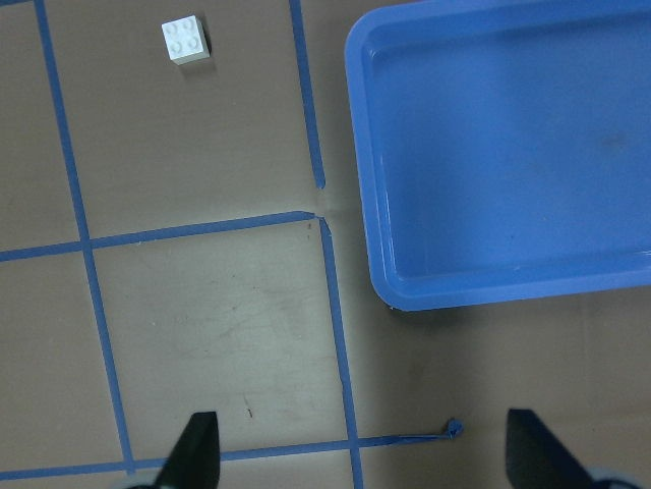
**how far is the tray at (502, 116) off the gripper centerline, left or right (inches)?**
Approximately 5.9 inches to the right.

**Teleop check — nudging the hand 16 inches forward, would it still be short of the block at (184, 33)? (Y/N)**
N

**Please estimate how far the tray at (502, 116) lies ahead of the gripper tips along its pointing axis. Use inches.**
The tray at (502, 116) is 11.4 inches ahead.

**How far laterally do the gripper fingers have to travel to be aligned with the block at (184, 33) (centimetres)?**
It comes to 14.5 centimetres to the left.

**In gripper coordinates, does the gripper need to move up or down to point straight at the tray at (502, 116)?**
Shift up.

